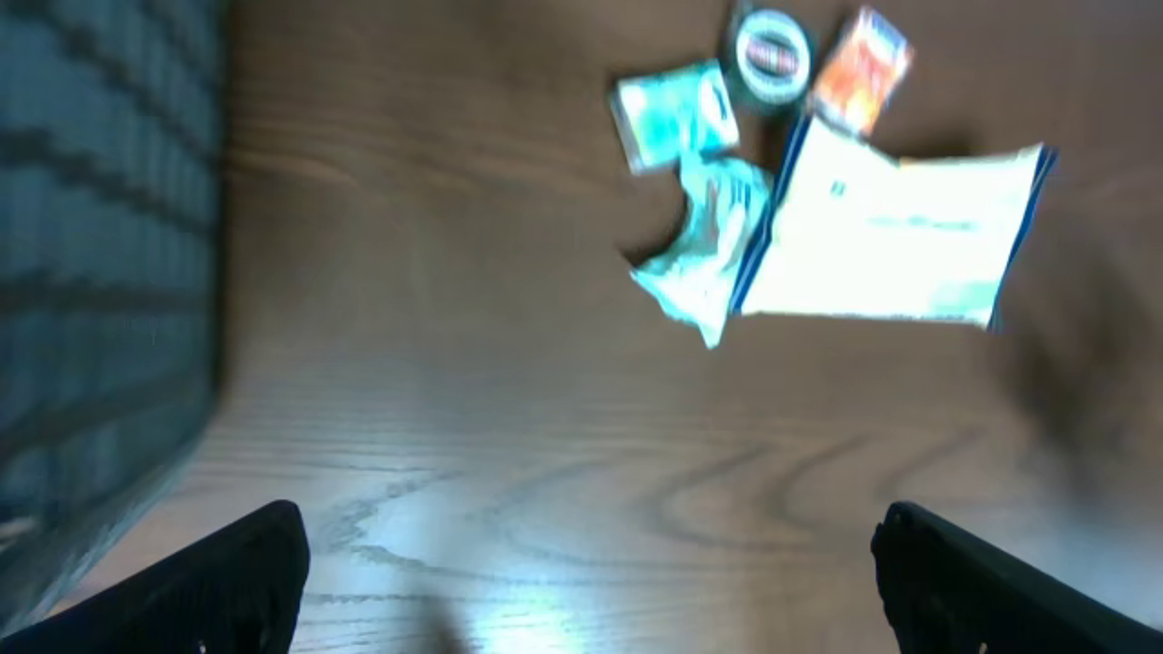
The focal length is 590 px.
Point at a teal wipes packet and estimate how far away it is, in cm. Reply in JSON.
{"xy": [673, 106], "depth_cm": 37.6}
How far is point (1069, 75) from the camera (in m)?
0.49
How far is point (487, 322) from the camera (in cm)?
38.1
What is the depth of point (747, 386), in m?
0.43
